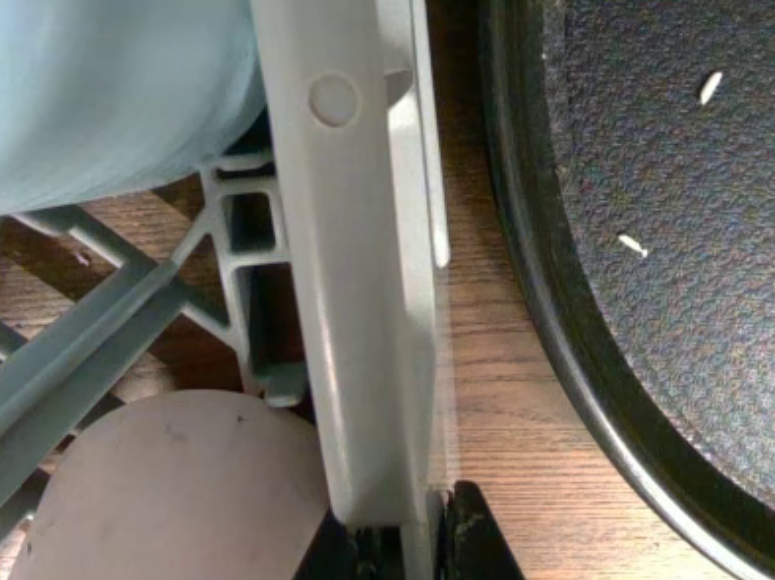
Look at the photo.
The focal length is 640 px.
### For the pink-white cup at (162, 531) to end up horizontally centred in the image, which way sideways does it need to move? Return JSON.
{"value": "right"}

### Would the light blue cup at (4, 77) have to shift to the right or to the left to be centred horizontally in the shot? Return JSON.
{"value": "right"}

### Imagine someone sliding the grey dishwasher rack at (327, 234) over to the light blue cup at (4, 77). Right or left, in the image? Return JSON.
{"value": "left"}

